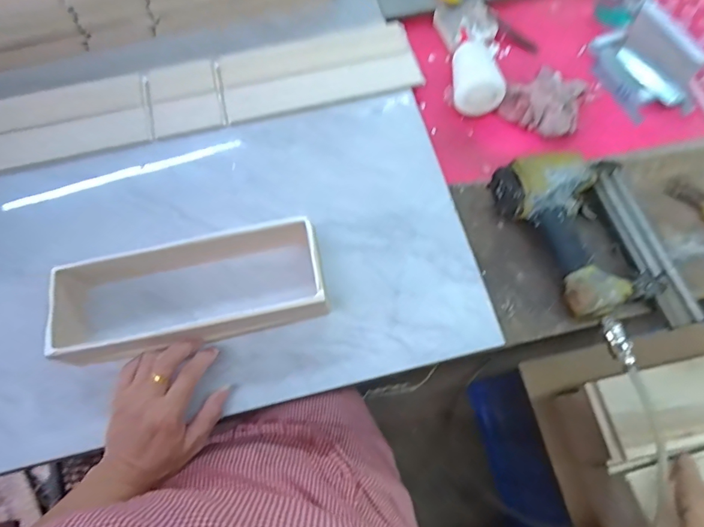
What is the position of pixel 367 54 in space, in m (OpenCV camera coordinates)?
(0.022, -0.300, 0.627)

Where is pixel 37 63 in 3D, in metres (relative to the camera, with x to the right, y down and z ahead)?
(-0.450, -0.287, 0.628)

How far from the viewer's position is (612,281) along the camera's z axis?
0.465 meters

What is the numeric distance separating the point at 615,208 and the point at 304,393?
0.419m

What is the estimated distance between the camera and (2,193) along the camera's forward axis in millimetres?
582

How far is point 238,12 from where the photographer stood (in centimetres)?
66.8

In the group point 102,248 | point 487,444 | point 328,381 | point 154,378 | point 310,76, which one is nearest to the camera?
point 154,378

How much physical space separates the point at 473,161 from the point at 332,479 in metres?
0.442

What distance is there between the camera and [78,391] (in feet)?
1.519

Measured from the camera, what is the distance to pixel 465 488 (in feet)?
3.356

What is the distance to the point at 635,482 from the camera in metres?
0.557

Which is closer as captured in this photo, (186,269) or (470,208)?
(186,269)

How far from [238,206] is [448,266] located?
278 millimetres

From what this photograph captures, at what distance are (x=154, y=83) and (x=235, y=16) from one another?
0.551 ft

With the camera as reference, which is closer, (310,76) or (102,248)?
(102,248)

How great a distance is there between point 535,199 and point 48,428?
0.574 m

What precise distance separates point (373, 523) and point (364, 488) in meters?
0.034

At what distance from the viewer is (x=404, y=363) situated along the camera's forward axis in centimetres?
48.2

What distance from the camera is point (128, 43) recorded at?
2.173 ft

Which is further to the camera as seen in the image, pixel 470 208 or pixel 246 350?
pixel 470 208

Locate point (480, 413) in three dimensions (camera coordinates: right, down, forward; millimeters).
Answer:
(320, 375, 1097)

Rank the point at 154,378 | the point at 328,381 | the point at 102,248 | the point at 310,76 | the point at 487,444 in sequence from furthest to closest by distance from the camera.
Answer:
the point at 487,444 → the point at 310,76 → the point at 102,248 → the point at 328,381 → the point at 154,378

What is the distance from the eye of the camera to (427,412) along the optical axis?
3.603 ft
